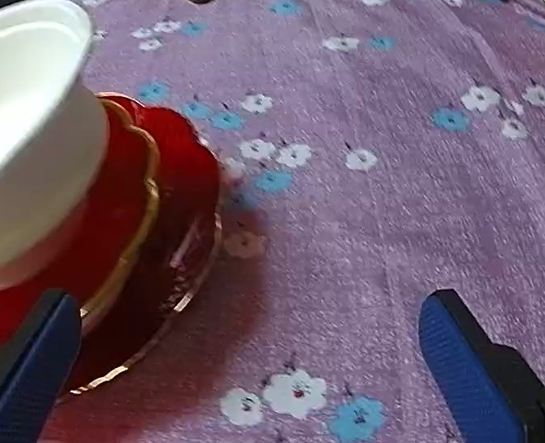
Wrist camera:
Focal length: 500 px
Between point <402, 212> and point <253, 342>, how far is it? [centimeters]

About 10.6 cm

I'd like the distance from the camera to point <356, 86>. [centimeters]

About 33.9 cm

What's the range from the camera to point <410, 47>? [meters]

About 0.357 m

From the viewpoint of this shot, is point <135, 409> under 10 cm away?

Nope

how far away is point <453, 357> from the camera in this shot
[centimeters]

About 9.8 cm

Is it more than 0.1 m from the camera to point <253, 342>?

Yep

